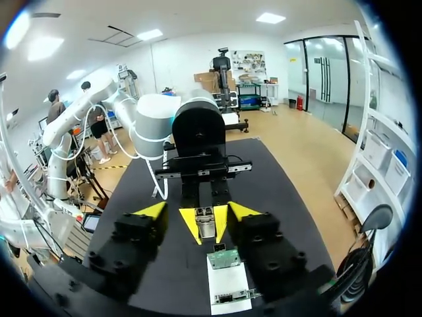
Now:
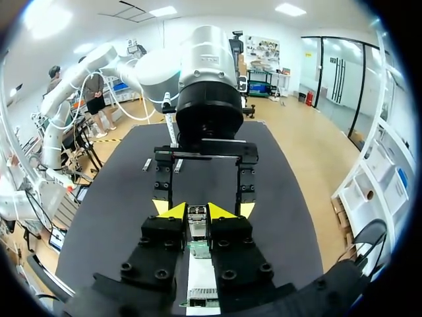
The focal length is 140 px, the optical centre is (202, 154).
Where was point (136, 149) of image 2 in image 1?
[142, 177]
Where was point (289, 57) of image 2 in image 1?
[274, 66]
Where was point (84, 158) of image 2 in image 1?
[85, 186]
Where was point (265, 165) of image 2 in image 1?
[264, 178]
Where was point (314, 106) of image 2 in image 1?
[305, 110]
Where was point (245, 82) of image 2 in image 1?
[236, 98]
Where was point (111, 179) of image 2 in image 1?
[121, 207]
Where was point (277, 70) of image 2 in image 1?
[265, 81]
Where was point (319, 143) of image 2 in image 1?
[314, 146]
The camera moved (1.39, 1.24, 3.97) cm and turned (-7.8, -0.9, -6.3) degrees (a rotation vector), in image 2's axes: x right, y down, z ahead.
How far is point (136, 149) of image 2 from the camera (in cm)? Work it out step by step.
Same point in image 1: (142, 177)
Lens distortion: too large to triangulate
Estimated depth ≈ 51.3 cm
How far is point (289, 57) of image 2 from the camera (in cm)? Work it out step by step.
Same point in image 1: (274, 66)
Lens distortion: too large to triangulate
Estimated depth ≈ 281.7 cm
